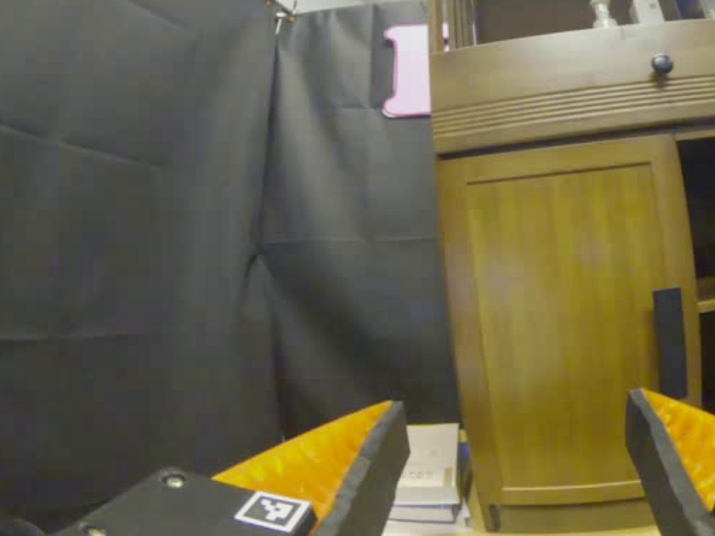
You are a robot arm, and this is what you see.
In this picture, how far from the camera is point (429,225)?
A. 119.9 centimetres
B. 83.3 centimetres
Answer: A.
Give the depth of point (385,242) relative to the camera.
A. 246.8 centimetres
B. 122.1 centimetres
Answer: B.
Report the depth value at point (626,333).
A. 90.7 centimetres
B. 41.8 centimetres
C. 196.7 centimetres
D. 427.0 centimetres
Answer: B.
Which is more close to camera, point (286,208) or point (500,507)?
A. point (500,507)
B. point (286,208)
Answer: A.
